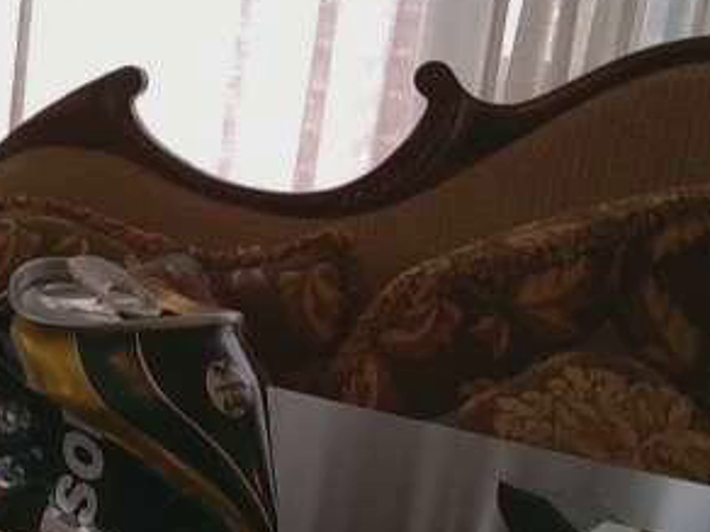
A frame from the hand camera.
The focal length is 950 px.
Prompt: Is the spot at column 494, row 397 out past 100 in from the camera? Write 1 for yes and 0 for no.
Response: 0

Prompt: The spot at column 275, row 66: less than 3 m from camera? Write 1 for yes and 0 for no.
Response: 1

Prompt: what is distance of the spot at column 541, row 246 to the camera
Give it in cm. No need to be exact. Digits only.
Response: 139

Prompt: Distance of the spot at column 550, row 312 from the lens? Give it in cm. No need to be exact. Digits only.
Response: 135

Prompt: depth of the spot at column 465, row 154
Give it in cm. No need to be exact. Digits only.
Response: 162

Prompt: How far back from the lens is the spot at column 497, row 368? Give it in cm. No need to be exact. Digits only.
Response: 134

